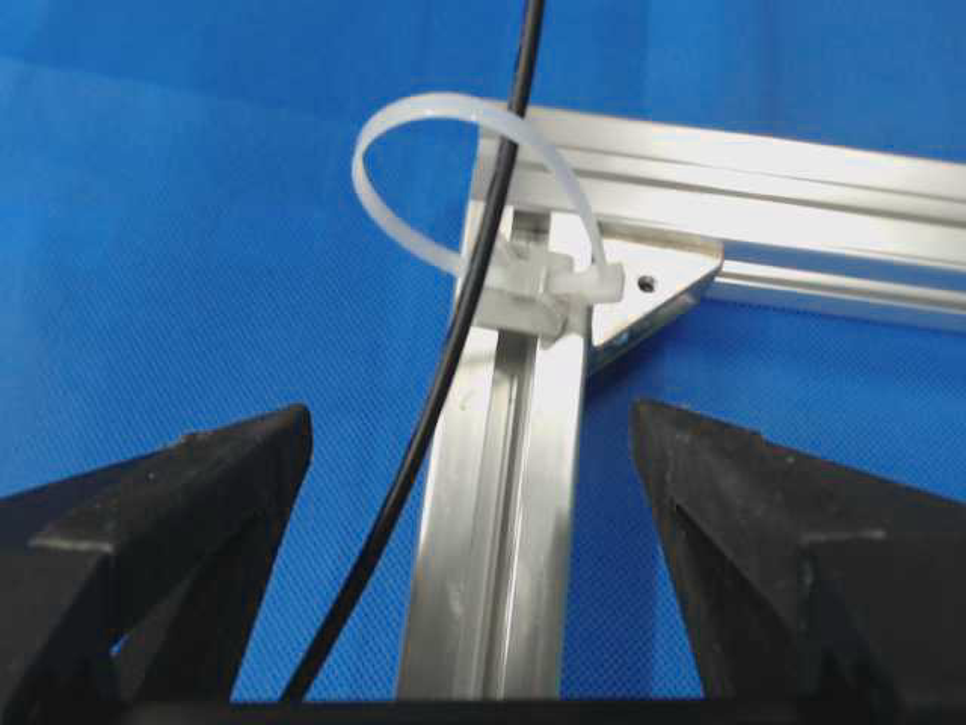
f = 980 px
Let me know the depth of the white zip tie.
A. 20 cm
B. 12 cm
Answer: A.
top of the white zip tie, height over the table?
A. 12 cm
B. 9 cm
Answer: B.
